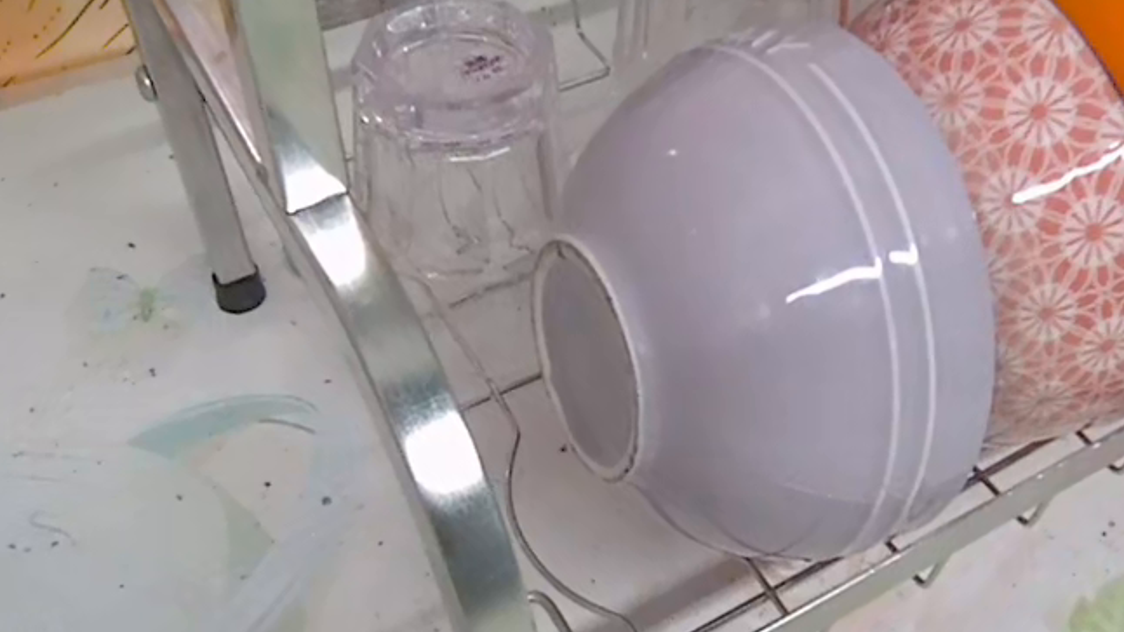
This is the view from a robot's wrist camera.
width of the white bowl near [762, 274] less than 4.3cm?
no
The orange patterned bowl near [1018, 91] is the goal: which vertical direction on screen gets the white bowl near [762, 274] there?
up
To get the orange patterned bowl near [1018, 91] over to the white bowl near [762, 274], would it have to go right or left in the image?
left
